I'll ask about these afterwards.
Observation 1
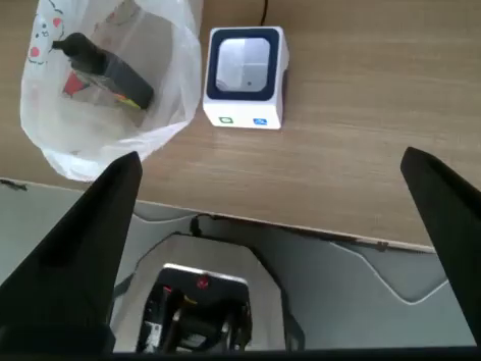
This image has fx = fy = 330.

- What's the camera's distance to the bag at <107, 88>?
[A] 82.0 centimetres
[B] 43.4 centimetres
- B
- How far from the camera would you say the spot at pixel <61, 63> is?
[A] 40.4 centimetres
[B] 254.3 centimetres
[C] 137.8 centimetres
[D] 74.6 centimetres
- A
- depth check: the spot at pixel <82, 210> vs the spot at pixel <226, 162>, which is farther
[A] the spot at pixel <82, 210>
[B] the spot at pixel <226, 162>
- B
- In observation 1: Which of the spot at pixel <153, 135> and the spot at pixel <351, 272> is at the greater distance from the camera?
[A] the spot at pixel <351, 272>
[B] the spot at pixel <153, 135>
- A
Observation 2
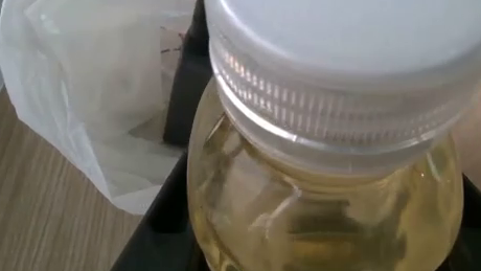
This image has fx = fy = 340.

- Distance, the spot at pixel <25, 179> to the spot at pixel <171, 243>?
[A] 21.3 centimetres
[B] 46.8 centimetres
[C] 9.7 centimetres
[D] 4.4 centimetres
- A
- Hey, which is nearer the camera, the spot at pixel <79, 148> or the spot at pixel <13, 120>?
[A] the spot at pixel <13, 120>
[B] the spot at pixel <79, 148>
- B
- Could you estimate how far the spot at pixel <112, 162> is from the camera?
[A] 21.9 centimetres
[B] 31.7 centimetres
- A
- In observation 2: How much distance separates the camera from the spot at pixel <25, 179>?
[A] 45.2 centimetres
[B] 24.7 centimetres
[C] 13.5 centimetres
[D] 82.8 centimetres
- B
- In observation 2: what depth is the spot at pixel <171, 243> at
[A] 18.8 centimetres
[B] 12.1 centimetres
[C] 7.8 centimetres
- C
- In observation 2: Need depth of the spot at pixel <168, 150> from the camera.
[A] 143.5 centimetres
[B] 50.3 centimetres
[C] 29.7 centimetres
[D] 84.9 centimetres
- C
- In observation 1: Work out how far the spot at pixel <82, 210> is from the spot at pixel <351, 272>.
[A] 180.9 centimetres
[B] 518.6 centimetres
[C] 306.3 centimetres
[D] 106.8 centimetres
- D
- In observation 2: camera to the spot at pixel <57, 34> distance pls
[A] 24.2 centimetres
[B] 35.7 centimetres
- A
